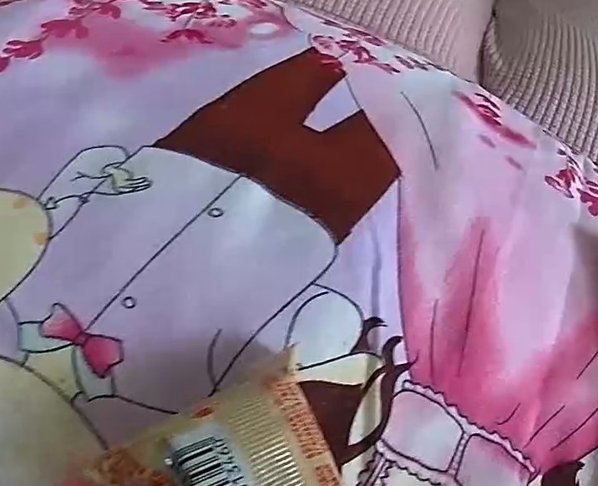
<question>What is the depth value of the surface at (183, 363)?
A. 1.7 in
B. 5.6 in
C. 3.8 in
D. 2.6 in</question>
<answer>B.</answer>
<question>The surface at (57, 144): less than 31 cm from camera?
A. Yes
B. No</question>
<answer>A.</answer>
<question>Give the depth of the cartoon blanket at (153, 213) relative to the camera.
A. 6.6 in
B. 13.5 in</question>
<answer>A.</answer>
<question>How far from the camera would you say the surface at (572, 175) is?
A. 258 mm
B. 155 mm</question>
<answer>A.</answer>
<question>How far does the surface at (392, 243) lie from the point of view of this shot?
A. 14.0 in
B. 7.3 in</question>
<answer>B.</answer>
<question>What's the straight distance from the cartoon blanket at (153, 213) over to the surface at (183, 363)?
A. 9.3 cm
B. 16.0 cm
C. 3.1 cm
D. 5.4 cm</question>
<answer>D.</answer>
